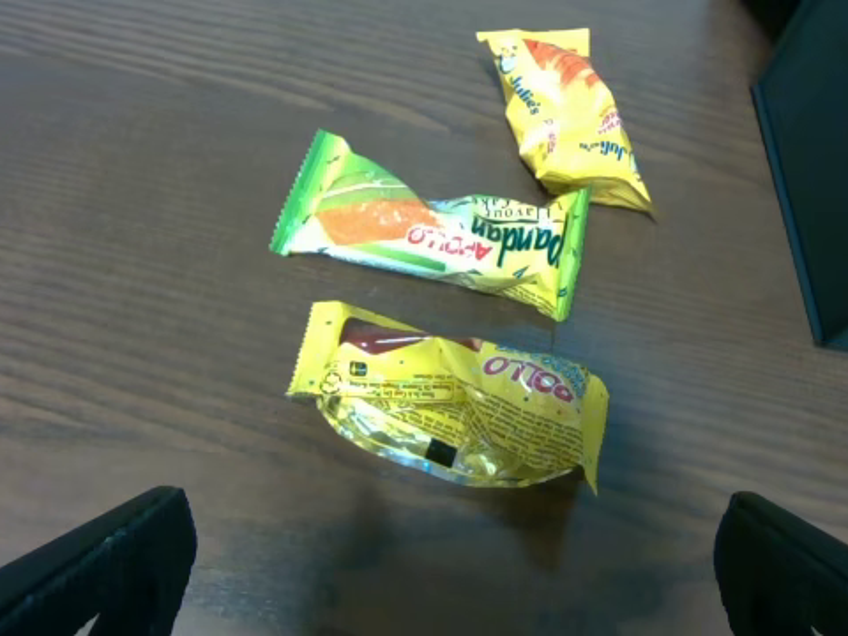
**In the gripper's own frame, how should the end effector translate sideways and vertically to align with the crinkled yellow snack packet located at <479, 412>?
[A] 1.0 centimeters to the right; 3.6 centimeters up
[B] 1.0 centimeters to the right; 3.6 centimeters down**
[B]

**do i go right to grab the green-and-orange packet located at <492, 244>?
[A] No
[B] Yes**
[B]

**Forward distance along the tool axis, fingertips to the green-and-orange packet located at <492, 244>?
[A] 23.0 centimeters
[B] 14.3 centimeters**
[B]

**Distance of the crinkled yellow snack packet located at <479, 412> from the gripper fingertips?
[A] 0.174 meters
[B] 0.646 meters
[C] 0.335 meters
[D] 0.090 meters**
[D]

